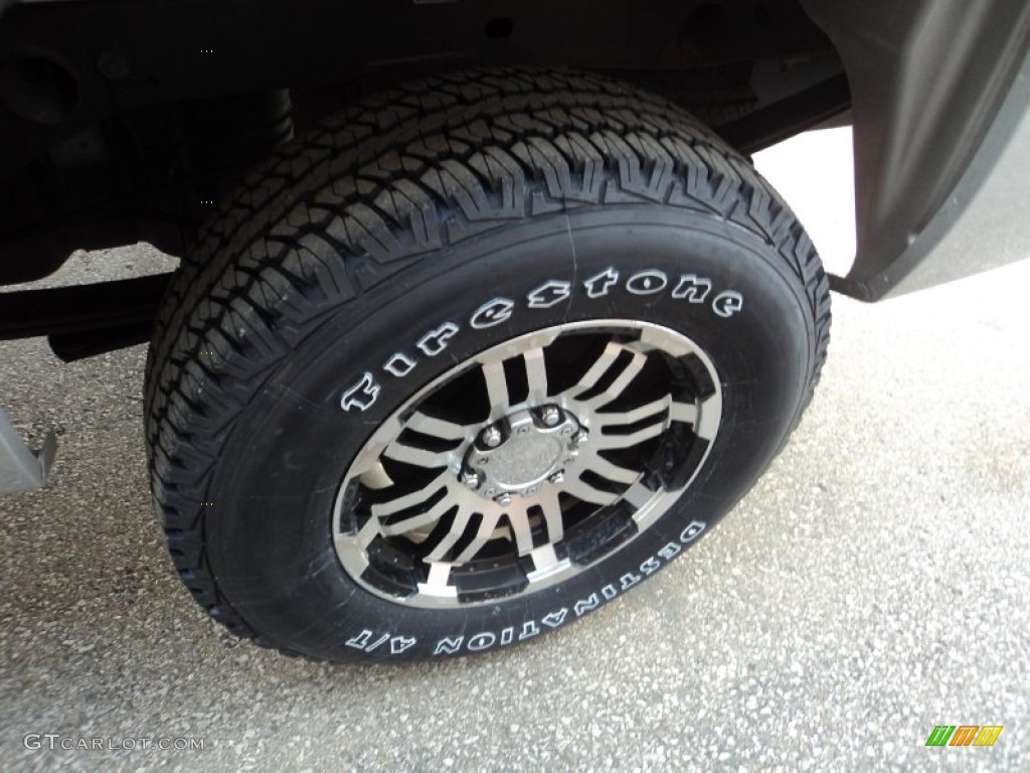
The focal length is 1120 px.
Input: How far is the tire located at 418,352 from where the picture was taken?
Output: Around 100.8 centimetres
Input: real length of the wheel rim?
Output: Around 44.8 centimetres
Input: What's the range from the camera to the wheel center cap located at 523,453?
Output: Around 116.4 centimetres
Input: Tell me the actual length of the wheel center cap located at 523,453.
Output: Around 11.7 centimetres
